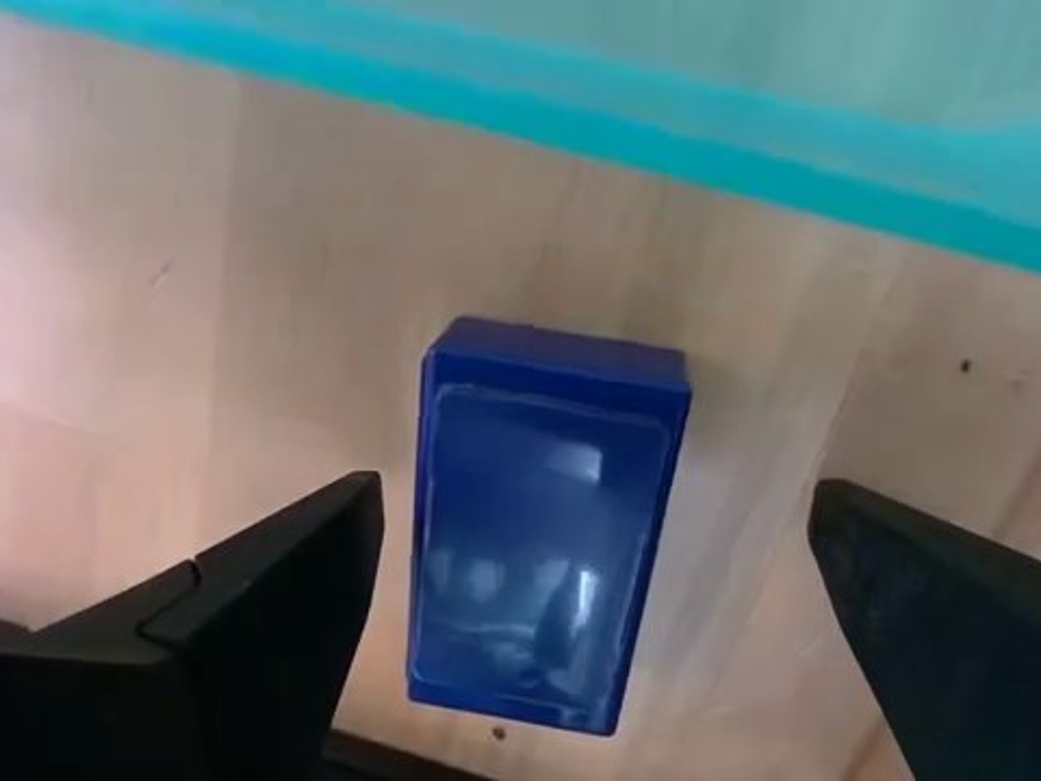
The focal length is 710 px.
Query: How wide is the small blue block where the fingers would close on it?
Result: 1.4 in
